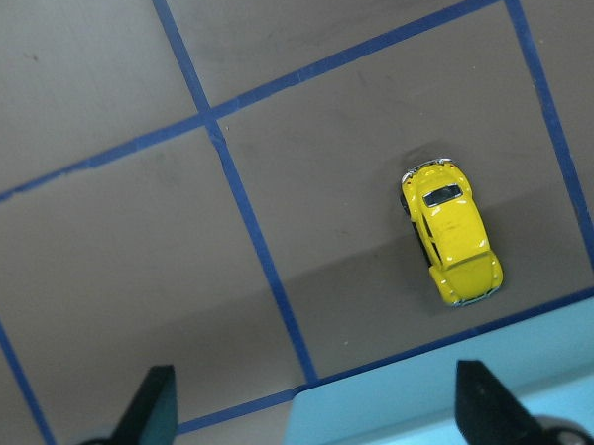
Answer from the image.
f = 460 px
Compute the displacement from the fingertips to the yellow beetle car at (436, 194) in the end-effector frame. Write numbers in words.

Right by ten centimetres / up by five centimetres / forward by eighteen centimetres.

